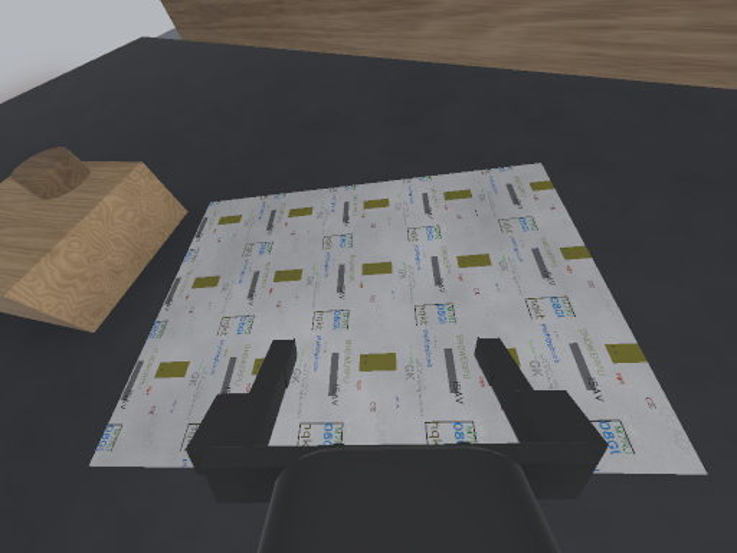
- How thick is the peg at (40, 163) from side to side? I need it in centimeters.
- 4.0 cm
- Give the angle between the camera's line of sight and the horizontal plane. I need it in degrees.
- 55°
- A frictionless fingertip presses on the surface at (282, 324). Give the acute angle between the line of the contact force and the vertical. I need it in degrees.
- 0°
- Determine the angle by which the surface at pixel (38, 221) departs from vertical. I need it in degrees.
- 90°
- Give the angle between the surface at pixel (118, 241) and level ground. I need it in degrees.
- 90°
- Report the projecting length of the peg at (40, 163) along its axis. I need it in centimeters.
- 1.7 cm
